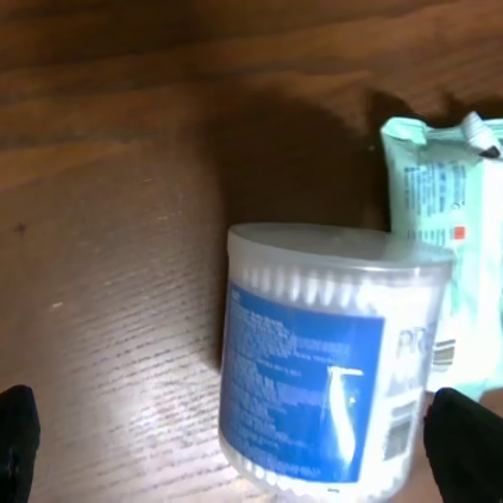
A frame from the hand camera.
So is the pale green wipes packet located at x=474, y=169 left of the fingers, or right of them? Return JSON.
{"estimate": "right"}
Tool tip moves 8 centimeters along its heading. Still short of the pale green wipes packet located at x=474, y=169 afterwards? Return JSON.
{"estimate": true}
